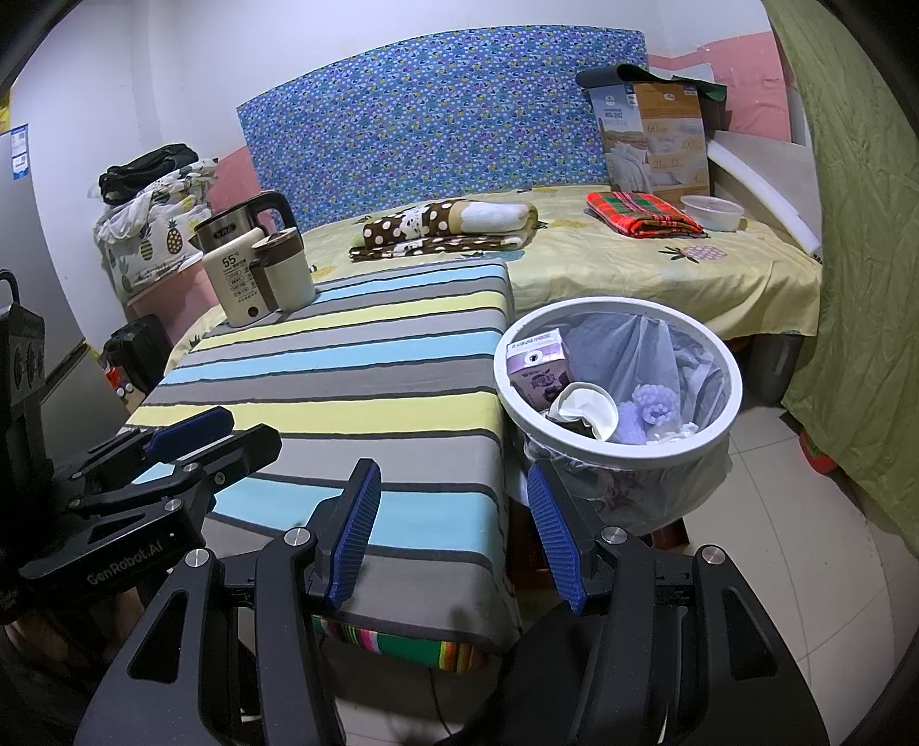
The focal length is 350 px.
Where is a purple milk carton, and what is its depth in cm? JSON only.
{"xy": [537, 361], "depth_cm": 27.1}
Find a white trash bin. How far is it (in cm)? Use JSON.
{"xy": [624, 343], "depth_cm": 38.0}
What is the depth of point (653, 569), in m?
0.061
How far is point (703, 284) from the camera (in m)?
0.574
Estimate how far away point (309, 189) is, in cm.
140.9
